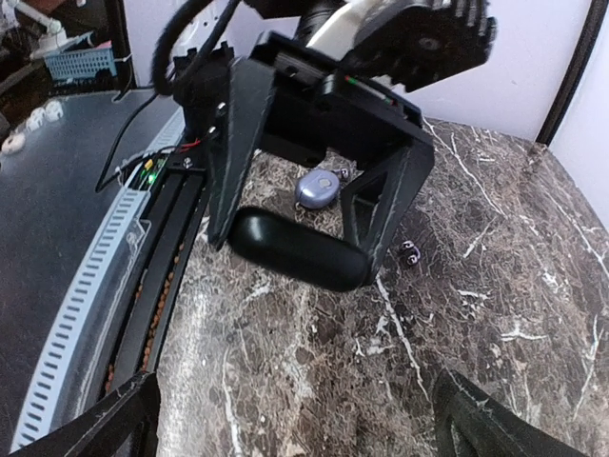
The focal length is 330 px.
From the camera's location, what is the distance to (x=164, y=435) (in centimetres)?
21.4

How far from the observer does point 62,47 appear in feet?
2.15

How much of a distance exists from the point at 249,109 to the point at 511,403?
1.102 ft

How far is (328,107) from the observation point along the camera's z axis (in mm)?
152

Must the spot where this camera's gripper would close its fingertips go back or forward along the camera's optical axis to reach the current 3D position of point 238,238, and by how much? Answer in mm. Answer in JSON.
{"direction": "forward", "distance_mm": 35}

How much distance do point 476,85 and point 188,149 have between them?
1.976 ft

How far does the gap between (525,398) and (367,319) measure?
7.54 inches

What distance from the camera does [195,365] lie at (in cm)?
26.0

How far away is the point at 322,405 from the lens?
244 mm

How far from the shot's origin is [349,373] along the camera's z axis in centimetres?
26.4

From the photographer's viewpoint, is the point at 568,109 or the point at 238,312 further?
the point at 568,109

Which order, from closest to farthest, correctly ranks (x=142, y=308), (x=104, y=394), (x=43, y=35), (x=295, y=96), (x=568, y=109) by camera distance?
(x=295, y=96)
(x=104, y=394)
(x=142, y=308)
(x=568, y=109)
(x=43, y=35)

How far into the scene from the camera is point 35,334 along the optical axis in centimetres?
25.0

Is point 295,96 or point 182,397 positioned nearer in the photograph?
point 295,96

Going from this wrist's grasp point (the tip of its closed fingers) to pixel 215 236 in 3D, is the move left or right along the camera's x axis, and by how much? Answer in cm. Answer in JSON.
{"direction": "left", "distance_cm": 3.2}

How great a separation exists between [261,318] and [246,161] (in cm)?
20.3

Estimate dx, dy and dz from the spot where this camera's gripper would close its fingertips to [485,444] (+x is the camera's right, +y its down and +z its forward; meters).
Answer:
(0.048, 0.003, -0.032)

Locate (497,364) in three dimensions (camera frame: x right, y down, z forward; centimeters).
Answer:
(20.5, 13.7, 26.8)

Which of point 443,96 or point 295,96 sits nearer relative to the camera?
point 295,96

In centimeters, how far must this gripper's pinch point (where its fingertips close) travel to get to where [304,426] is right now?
17.4

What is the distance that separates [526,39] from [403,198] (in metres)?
0.68

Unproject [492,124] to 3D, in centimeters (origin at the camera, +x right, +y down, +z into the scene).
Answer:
(47.0, -25.0, 65.4)

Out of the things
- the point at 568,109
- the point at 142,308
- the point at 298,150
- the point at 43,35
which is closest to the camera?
the point at 298,150

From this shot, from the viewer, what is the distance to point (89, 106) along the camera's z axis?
1.879 feet

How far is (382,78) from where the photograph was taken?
0.510 feet

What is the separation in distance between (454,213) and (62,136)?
681mm

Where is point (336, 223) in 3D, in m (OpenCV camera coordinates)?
(0.049, -0.007, 0.387)
